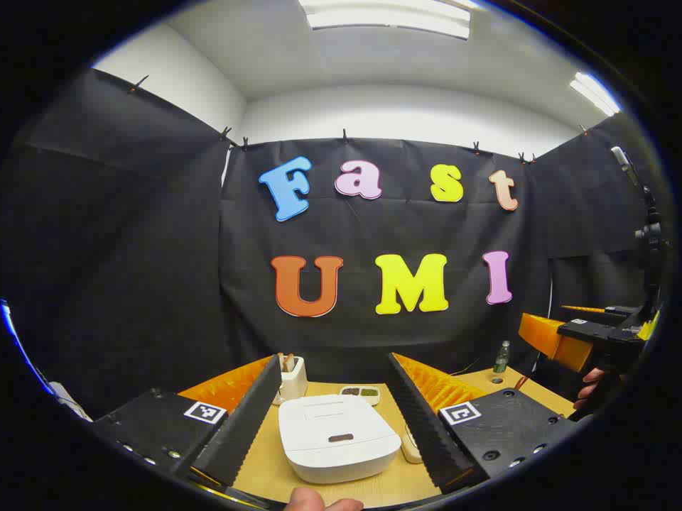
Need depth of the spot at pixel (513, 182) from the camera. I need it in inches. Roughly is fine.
33 in
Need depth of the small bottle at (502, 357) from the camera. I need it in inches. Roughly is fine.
23 in
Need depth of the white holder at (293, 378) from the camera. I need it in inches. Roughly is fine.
23 in
